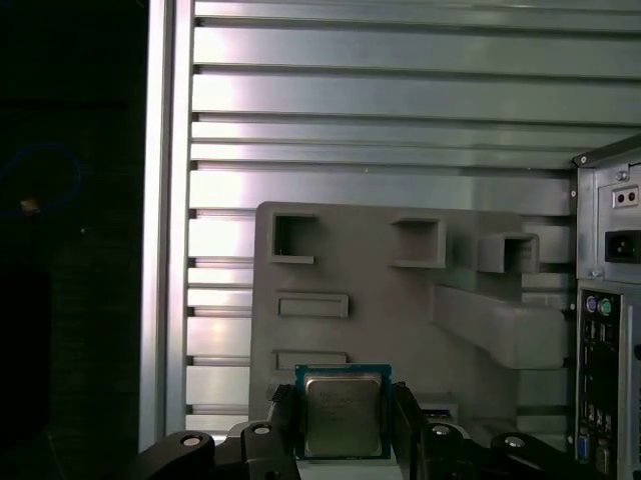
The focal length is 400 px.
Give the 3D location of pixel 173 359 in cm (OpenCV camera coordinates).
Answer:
(-11.9, 9.3, 31.9)

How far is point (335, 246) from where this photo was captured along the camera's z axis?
1.040 feet

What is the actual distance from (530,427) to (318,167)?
280 millimetres

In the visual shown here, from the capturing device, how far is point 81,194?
1.167 m

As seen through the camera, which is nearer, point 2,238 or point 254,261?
point 254,261

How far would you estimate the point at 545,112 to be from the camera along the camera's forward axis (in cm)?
33.1

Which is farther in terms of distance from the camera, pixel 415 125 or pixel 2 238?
pixel 2 238

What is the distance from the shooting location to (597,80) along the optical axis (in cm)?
33.4

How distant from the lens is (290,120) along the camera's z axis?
1.070 ft

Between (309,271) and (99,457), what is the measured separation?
1231 millimetres

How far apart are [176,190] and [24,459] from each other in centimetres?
131.6

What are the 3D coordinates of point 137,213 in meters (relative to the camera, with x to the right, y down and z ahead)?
(-0.542, -0.093, 1.167)

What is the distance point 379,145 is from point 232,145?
12.0cm

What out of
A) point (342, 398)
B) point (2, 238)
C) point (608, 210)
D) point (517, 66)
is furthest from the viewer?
point (2, 238)

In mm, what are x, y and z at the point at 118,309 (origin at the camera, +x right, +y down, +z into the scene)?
(-599, 192, 1165)

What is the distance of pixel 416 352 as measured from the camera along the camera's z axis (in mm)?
317

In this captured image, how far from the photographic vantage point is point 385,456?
0.147 metres

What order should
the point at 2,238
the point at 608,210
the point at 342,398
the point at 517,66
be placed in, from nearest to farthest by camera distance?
the point at 342,398
the point at 608,210
the point at 517,66
the point at 2,238

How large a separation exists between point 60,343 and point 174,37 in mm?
1153

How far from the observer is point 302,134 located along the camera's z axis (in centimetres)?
32.6

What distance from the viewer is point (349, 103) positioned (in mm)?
327

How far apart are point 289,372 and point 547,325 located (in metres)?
0.188

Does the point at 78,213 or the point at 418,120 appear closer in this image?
the point at 418,120
